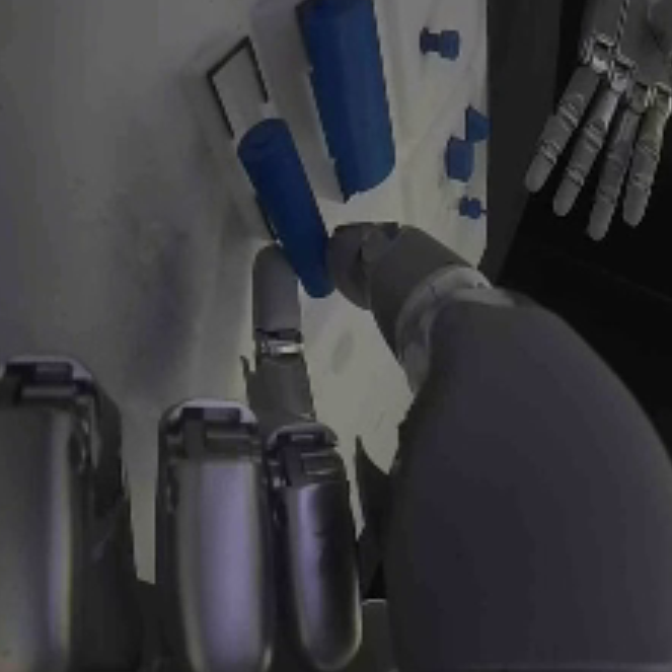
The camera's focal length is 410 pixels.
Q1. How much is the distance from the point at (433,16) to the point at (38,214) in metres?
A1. ~0.216 metres

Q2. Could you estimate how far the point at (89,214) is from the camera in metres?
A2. 0.106 metres or so.

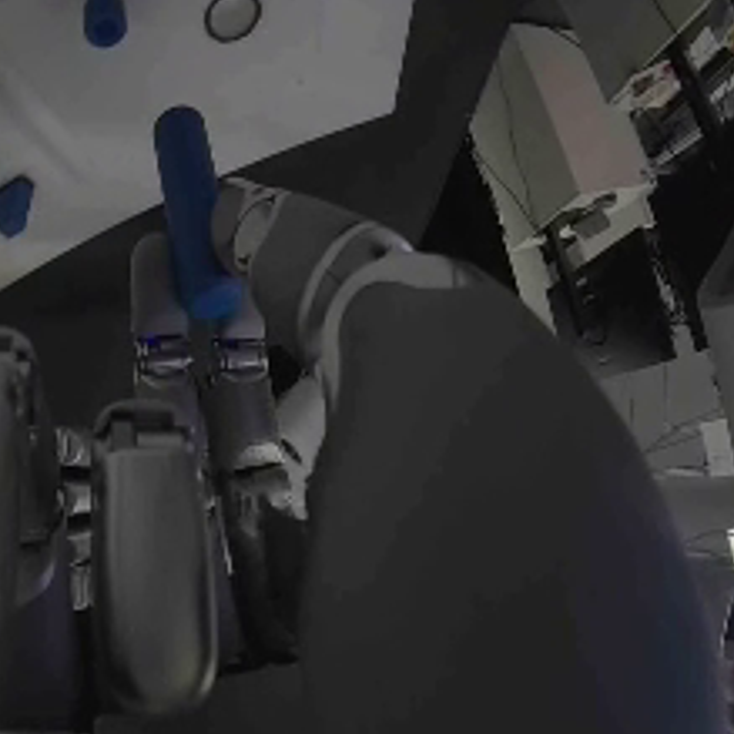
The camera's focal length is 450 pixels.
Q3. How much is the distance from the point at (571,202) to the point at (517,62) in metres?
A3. ~0.415 metres

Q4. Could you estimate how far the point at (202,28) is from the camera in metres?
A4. 0.147 metres or so.

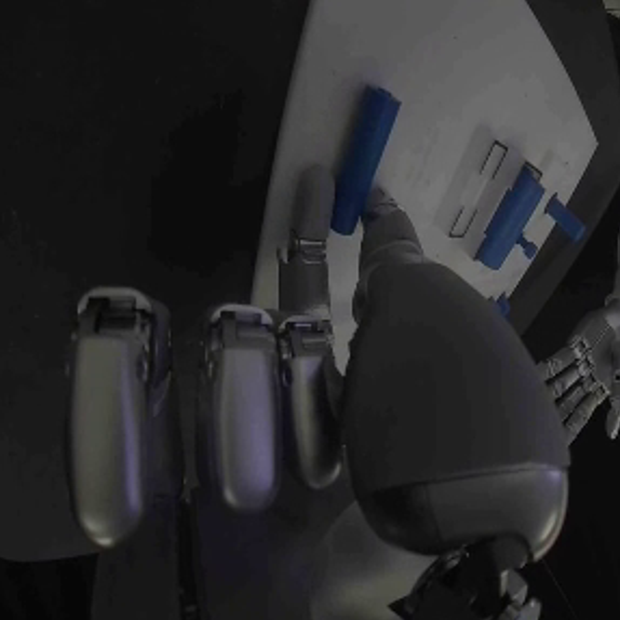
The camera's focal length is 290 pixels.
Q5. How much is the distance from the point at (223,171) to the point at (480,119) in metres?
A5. ~0.137 metres

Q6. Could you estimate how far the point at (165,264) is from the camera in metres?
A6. 0.112 metres or so.

